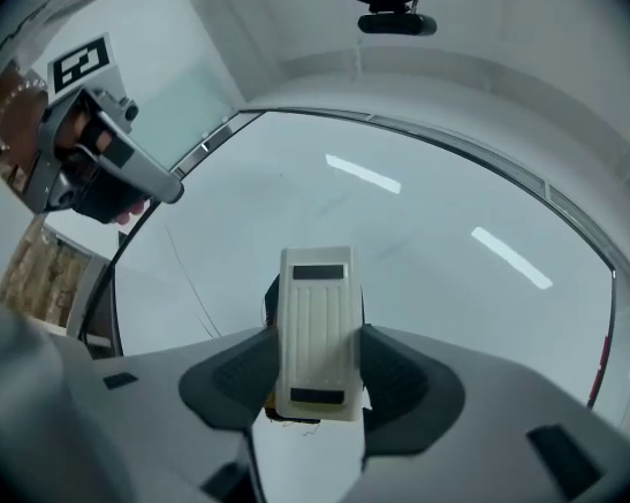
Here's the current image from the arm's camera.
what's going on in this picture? a gripper is holding an object in front of a big shiny board, with another gripper off to the left.
Q: distance between the whiteboard at <441, 215> and the eraser at <318, 329>? Round it. Tell me briefly. Roughly 25 cm.
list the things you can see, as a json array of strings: ["whiteboard", "eraser", "gripper fingers", "second gripper", "black and white square marker", "person's hand", "white wall"]
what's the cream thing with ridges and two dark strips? it looks like a whiteboard eraser.
